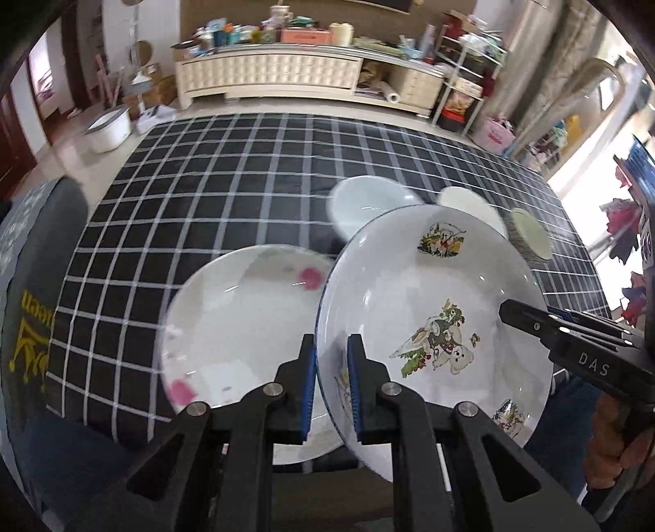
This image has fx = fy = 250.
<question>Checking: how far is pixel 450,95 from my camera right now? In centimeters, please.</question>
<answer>About 119.4 centimeters.</answer>
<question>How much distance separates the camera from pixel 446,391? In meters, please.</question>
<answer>0.126 meters or so.</answer>
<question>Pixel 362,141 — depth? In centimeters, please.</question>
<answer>39.7 centimeters from the camera.</answer>
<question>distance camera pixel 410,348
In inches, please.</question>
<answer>Looks like 5.2 inches.</answer>
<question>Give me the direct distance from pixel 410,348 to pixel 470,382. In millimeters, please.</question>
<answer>approx 51 millimeters</answer>
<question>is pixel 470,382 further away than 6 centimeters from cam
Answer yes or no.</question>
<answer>yes</answer>
